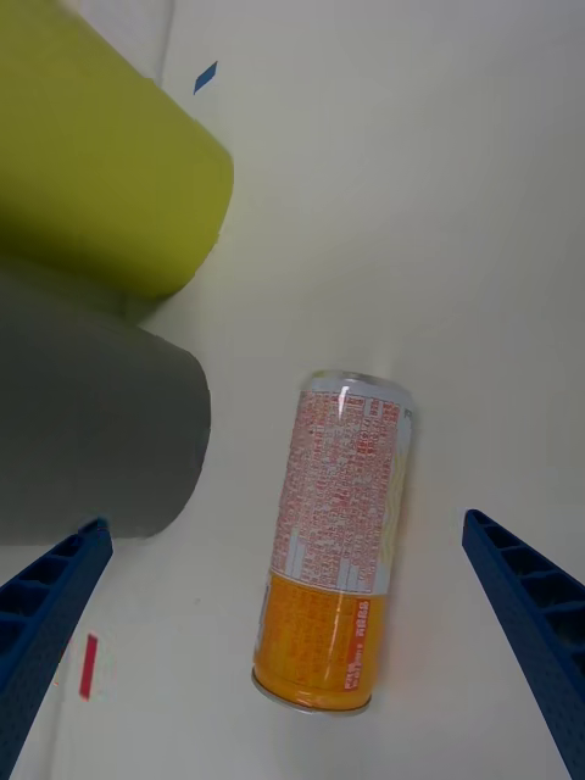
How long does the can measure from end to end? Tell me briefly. I'd guess 13.0 cm.
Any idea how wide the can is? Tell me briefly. It's about 5.0 cm across.
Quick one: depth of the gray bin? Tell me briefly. Looks like 27.7 cm.
